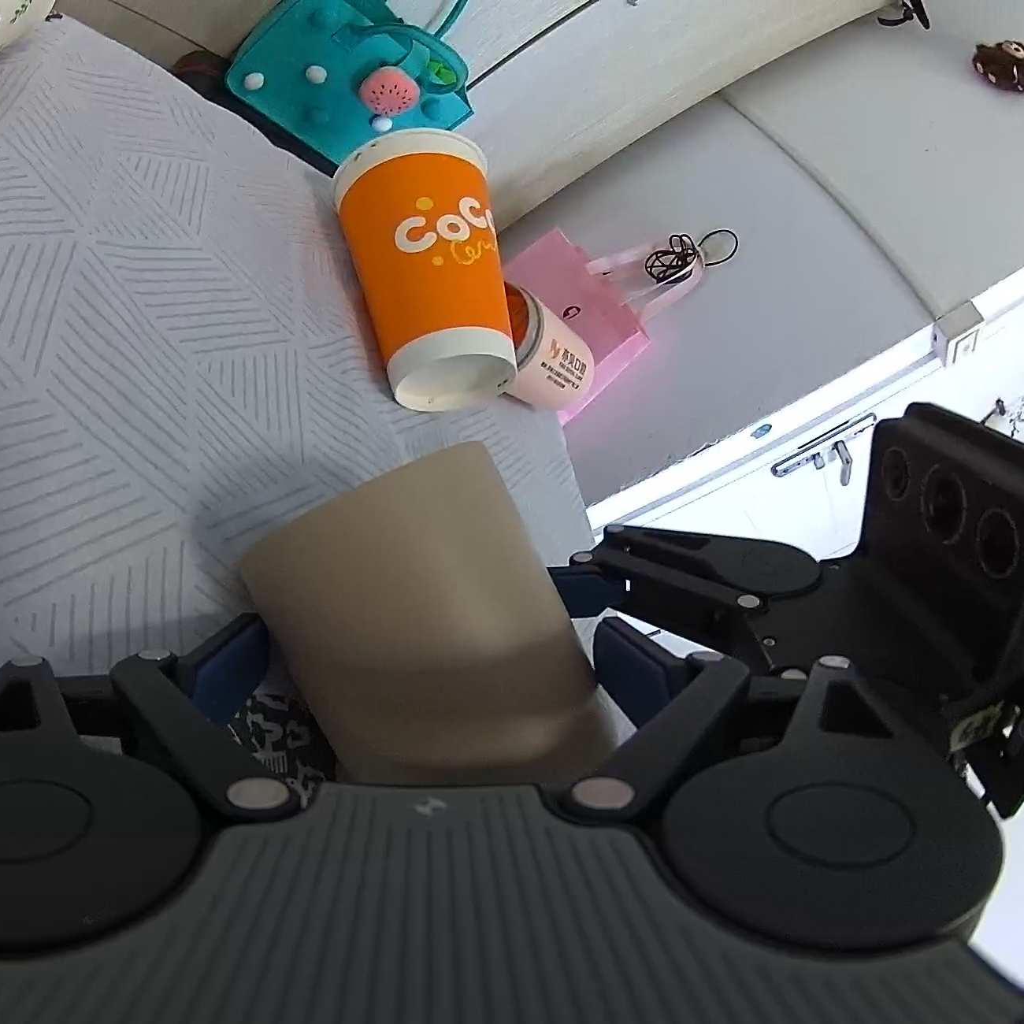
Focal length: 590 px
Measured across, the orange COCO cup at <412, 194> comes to 6.9 centimeters.
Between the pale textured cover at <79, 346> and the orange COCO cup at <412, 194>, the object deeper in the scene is the orange COCO cup.
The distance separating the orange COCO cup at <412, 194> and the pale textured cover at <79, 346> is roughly 18.0 centimeters.
